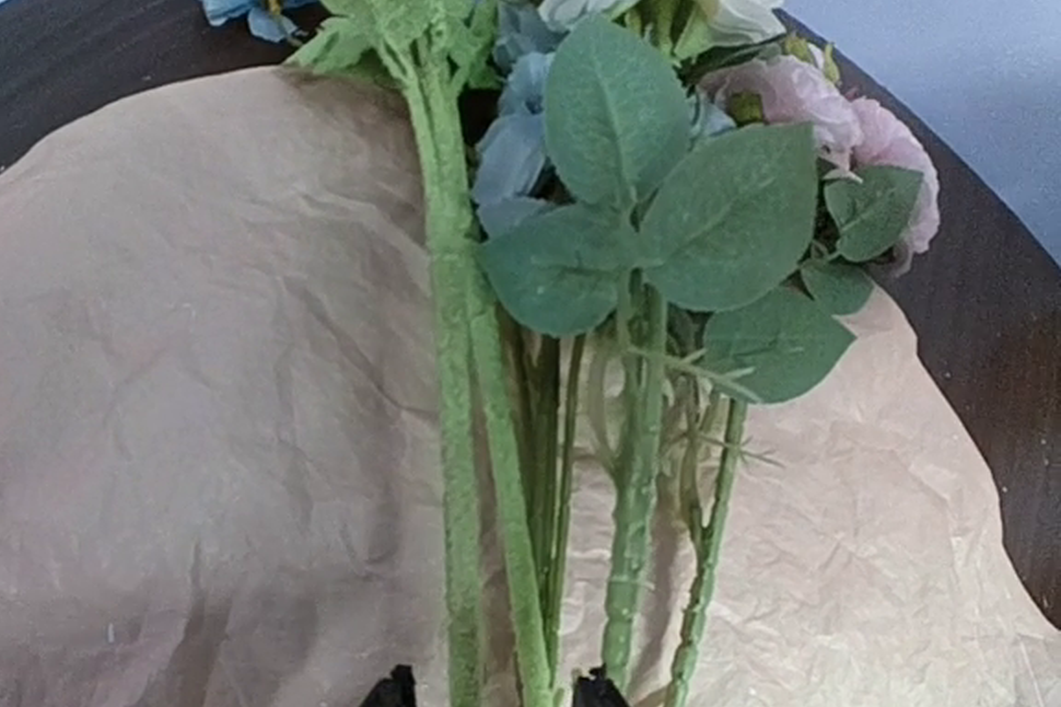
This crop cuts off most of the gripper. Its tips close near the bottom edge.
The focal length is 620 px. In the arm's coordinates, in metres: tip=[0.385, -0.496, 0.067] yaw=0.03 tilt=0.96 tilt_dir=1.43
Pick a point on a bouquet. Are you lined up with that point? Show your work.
Bouquet: pixel (665, 221)
Going straight down, the gripper lands at: (464, 700)
Offset right in the image ≈ 0.029 m
Offset up in the image ≈ 0.084 m
Image right, in the arm's axes = (cos(yaw), sin(yaw)) = (cos(0.03), sin(0.03)) = (1.000, 0.030)
Image up, in the arm's axes = (-sin(yaw), cos(yaw)) = (-0.030, 1.000)
Move = offset right × image right + offset up × image up = 0.029 × (1.000, 0.030) + 0.084 × (-0.030, 1.000) = (0.026, 0.085) m
Goal = tip + move = (0.385, -0.496) + (0.026, 0.085) = (0.411, -0.411) m
Length of the move = √(0.026² + 0.085²) = 0.089 m
Lined up (within 0.02 m)? 0.089 ≥ 0.02, so no
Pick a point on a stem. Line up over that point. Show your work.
Stem: pixel (686, 654)
Going straight down, the gripper lands at: (464, 700)
Offset right in the image ≈ 0.057 m
Offset up in the image ≈ 0.009 m
Image right, in the arm's axes = (cos(yaw), sin(yaw)) = (cos(0.03), sin(0.03)) = (1.000, 0.030)
Image up, in the arm's axes = (-sin(yaw), cos(yaw)) = (-0.030, 1.000)
Move = offset right × image right + offset up × image up = 0.057 × (1.000, 0.030) + 0.009 × (-0.030, 1.000) = (0.057, 0.011) m
Goal = tip + move = (0.385, -0.496) + (0.057, 0.011) = (0.442, -0.485) m
Length of the move = √(0.057² + 0.011²) = 0.058 m
Lined up already (within 0.02 m)? 0.058 ≥ 0.02, so no
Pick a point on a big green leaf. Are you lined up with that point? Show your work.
Big green leaf: pixel (726, 229)
Going straight down, the gripper lands at: (464, 700)
Offset right in the image ≈ 0.037 m
Offset up in the image ≈ 0.078 m
Image right, in the arm's axes = (cos(yaw), sin(yaw)) = (cos(0.03), sin(0.03)) = (1.000, 0.030)
Image up, in the arm's axes = (-sin(yaw), cos(yaw)) = (-0.030, 1.000)
Move = offset right × image right + offset up × image up = 0.037 × (1.000, 0.030) + 0.078 × (-0.030, 1.000) = (0.035, 0.079) m
Goal = tip + move = (0.385, -0.496) + (0.035, 0.079) = (0.420, -0.417) m
Length of the move = √(0.035² + 0.079²) = 0.086 m
Lined up (within 0.02 m)? 0.086 ≥ 0.02, so no
